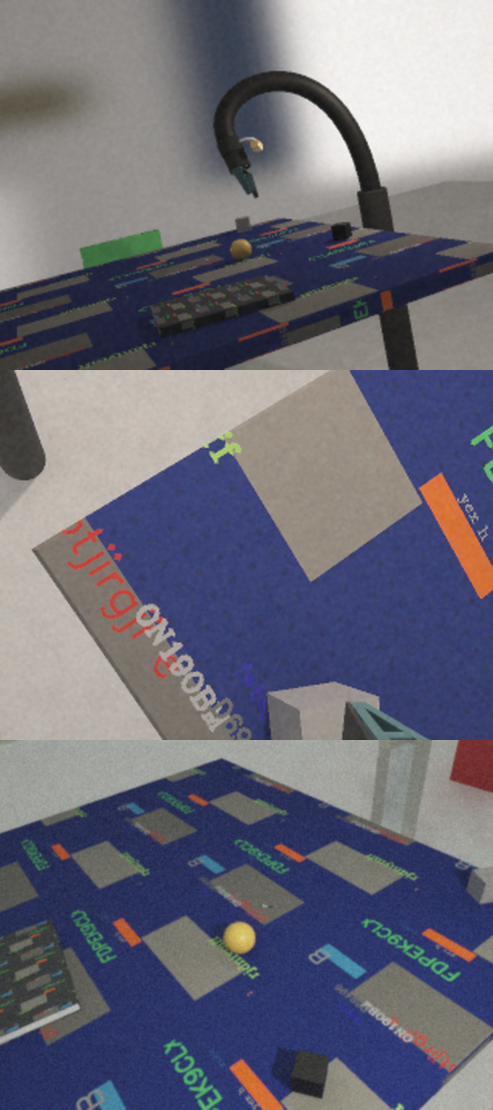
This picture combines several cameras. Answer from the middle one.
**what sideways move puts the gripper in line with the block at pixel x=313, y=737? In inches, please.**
Right: 2.1 inches

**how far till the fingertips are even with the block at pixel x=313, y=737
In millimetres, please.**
50 millimetres

